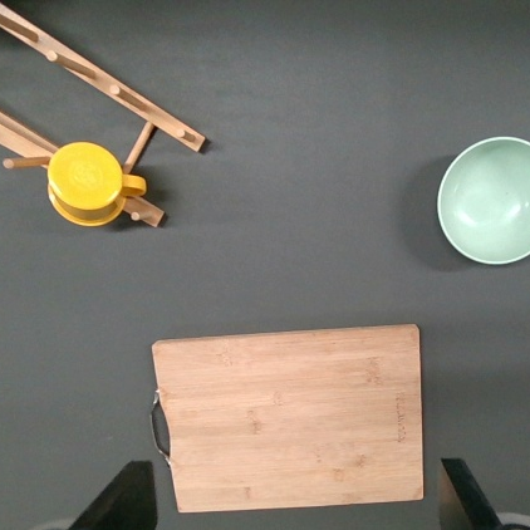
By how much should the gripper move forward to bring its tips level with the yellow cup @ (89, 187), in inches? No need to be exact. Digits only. 13
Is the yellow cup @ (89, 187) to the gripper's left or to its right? left
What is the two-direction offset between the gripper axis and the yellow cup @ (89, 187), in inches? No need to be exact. left 9, up 6
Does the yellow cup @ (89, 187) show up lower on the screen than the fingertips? no
